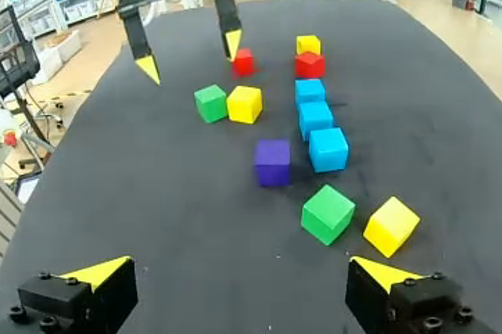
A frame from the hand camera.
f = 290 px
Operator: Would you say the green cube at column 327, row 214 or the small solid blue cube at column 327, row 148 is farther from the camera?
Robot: The small solid blue cube.
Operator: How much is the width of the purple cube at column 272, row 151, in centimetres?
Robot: It measures about 3 cm.
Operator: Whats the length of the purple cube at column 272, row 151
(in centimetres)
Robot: It measures roughly 4 cm.
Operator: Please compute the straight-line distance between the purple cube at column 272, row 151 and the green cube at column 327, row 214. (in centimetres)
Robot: roughly 8 cm
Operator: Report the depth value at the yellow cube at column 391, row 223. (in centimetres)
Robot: It's about 20 cm away.
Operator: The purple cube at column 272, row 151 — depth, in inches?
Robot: 10 in from the camera.
